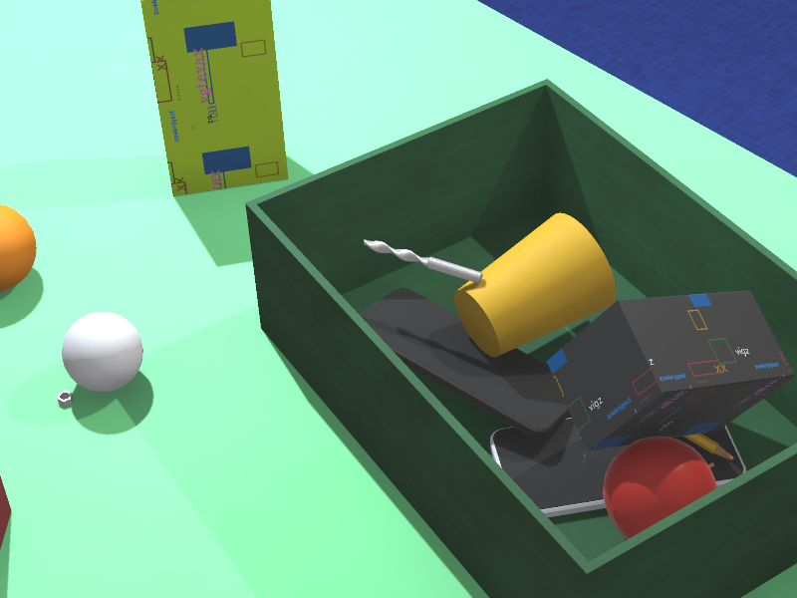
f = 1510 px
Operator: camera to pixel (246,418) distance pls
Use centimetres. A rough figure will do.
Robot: 106 centimeters
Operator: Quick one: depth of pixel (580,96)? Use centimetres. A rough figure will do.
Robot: 133 centimeters
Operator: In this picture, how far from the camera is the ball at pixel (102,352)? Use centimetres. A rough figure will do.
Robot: 104 centimeters
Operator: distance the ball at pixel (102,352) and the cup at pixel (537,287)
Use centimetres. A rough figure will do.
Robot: 30 centimeters
